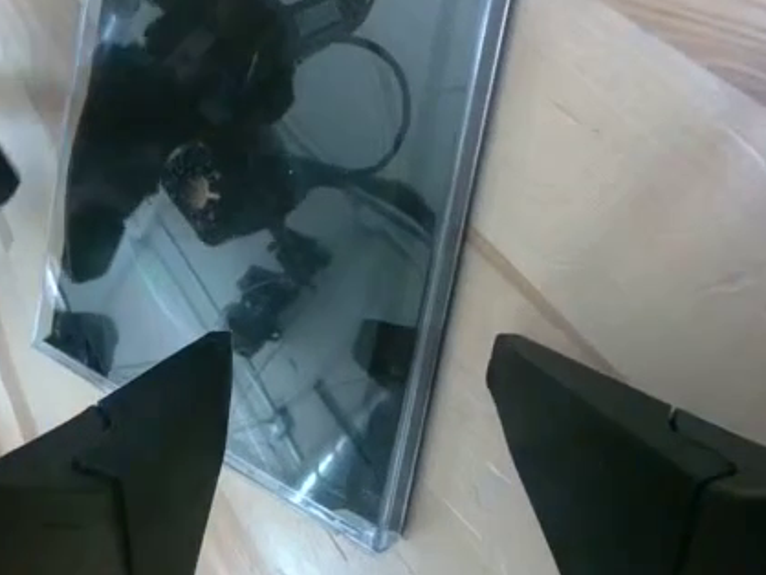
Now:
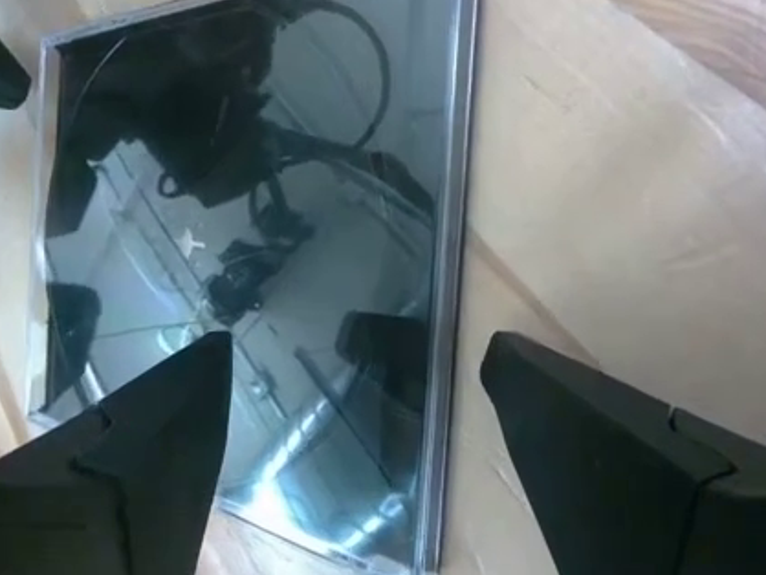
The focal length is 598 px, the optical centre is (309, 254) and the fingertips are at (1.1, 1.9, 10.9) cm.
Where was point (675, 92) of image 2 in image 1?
[707, 114]
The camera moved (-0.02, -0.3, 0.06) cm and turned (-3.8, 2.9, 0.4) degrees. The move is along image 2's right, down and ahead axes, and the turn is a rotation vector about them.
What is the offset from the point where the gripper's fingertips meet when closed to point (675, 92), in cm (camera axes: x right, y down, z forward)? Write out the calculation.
Same point in image 1: (707, 114)
Lens distortion: small
Without the rotation = (707, 114) rotated by (3.8, -2.9, -0.4) degrees = (670, 74)
Shift in y = 74 - 92 = -18 px
Pixels from centre = 74 - 254 = -180 px
Depth = (focal length * move down - pixels from centre * move ahead) / shift = (598 * (-0.3) - (-180) * 0.06) / (-18) = (-179.4 - (-10.8)) / (-18) = -168.6 / (-18) = 9.4 cm
Right of the camera = (x - centre x) * depth / focal length = (675 - 309) * 9.4 / 598 = 5.8 cm
Down from the camera = (y - centre y) * depth / focal length = (92 - 254) * 9.4 / 598 = -2.5 cm
Offset = (right, down, depth) - fingertips = (5.8, -2.5, 9.4) - (1.1, 1.9, 10.9) = (4.7, -4.4, -1.5) cm
Would the fingertips close on that exact spot? no
